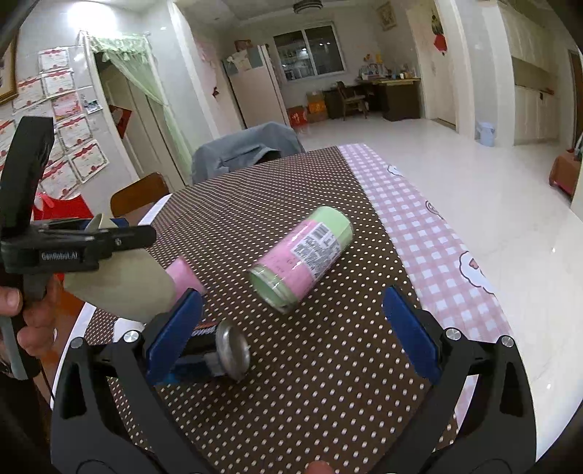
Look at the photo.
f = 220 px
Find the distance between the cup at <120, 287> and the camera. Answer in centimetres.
Approximately 13.1 centimetres.

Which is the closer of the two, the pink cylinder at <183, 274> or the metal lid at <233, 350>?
It's the metal lid.

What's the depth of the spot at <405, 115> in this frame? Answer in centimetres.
Its depth is about 312.2 centimetres.

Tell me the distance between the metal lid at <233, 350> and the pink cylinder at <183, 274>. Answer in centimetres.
My estimate is 13.8 centimetres.

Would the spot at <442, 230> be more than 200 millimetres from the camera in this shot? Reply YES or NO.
YES

